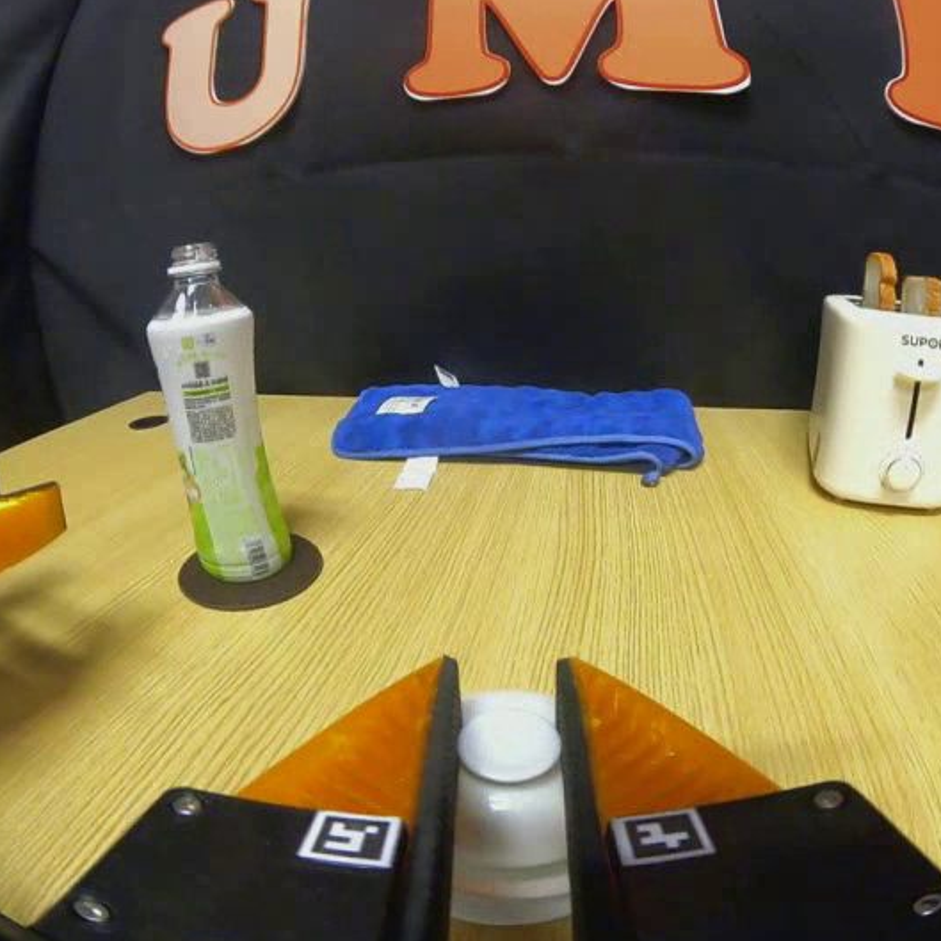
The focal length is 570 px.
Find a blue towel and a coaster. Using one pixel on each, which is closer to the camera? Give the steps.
Blue towel: at (616, 427), depth ≈ 51.6 cm
Coaster: at (230, 596), depth ≈ 29.9 cm
Compare the depths: 29.9 < 51.6
Closer to the camera: coaster
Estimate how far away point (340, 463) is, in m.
0.53
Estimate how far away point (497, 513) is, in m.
0.43
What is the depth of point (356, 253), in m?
0.66
